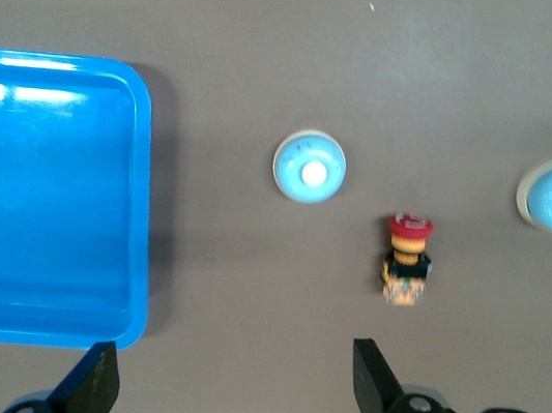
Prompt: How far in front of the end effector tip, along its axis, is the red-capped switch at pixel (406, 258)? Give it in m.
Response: 0.191 m

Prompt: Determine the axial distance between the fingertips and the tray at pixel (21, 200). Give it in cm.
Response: 21.4 cm

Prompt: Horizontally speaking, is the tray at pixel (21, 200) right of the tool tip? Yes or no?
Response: no

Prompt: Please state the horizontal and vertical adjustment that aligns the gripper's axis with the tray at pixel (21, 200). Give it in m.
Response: left: 0.211 m, then up: 0.037 m

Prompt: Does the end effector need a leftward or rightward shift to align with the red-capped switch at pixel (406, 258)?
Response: right

